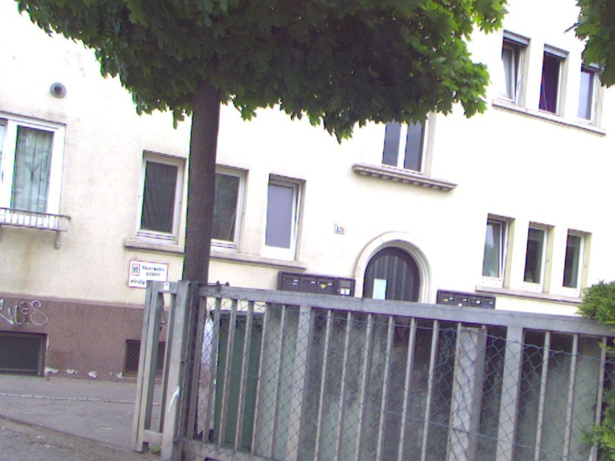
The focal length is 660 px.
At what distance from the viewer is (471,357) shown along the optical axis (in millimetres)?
3260

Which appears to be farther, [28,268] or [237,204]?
[237,204]

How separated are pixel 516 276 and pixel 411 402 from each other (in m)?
7.84

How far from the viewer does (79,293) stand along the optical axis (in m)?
8.44

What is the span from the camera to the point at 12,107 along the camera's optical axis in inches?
329

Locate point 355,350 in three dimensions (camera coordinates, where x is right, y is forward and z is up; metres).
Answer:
(0.29, 3.85, -0.69)

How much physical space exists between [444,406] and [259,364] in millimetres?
1451

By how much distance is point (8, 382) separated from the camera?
7567 mm

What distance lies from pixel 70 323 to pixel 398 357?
18.7 ft

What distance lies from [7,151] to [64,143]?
25.0 inches

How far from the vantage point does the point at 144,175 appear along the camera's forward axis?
8.98m

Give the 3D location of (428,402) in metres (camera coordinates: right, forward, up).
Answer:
(0.69, 3.61, -0.94)

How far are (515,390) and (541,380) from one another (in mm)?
161

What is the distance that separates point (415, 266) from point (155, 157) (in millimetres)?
4176

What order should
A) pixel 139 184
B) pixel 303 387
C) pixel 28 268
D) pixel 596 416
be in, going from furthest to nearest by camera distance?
1. pixel 139 184
2. pixel 28 268
3. pixel 303 387
4. pixel 596 416

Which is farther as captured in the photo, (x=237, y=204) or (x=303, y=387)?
(x=237, y=204)

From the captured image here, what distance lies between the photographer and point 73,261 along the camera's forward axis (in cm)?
845

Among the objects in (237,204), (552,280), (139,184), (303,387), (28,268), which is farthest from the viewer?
(552,280)

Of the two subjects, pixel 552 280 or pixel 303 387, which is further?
pixel 552 280

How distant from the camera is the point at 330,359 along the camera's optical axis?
3889 mm

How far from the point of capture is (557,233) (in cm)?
1117

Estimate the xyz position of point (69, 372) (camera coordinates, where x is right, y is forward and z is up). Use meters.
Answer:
(-2.94, 8.25, -1.71)

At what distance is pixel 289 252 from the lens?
9637mm
